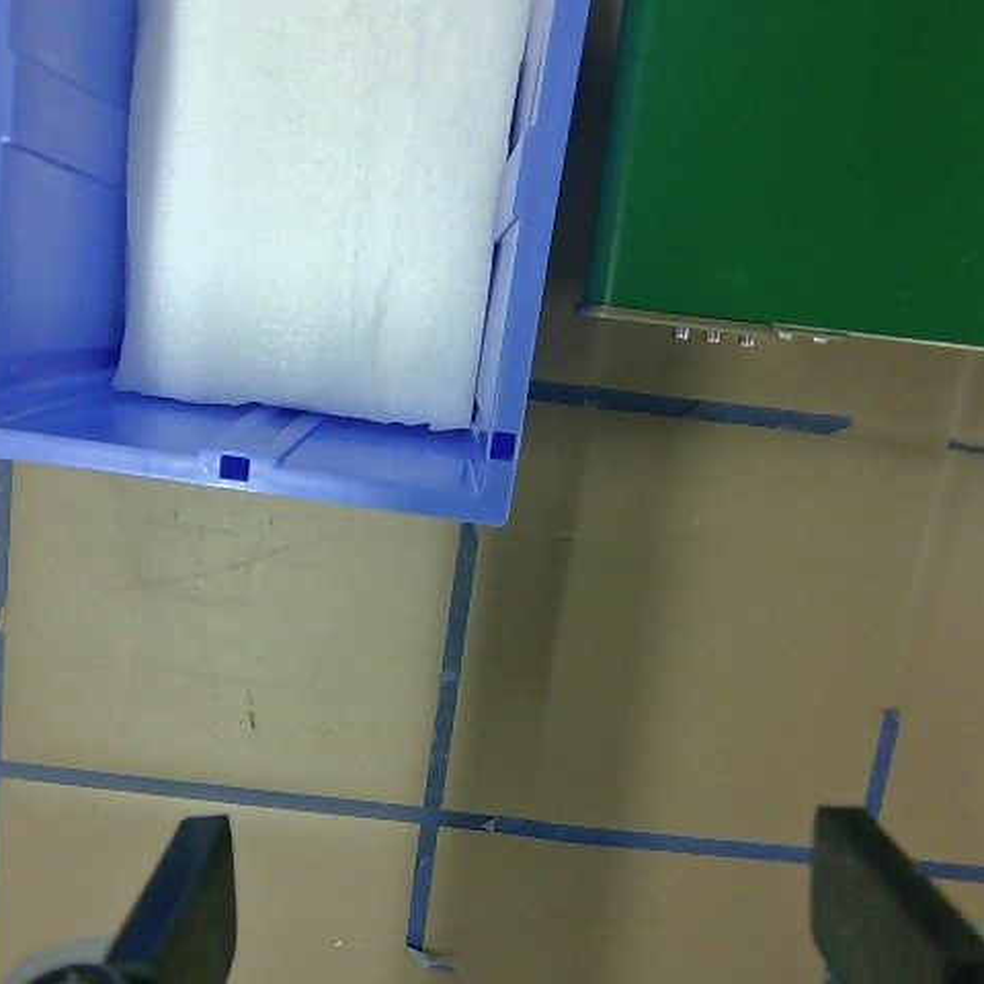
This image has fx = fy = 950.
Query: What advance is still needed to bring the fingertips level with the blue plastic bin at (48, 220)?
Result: approximately 21.4cm
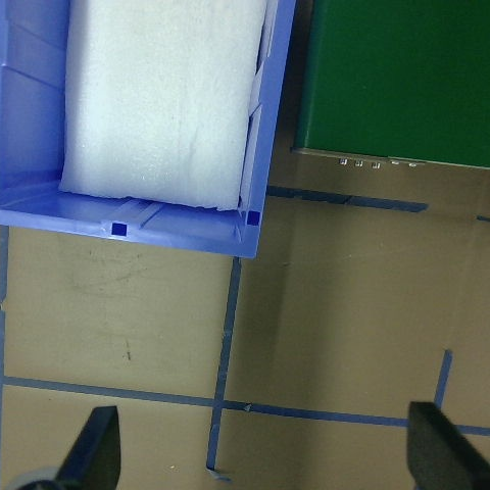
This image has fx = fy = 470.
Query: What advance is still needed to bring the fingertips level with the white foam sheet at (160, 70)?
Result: approximately 27.9cm
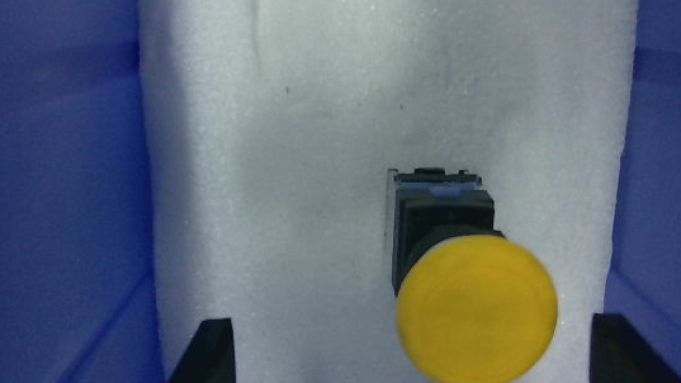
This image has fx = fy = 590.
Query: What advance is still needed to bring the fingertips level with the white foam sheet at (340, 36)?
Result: approximately 5.0cm
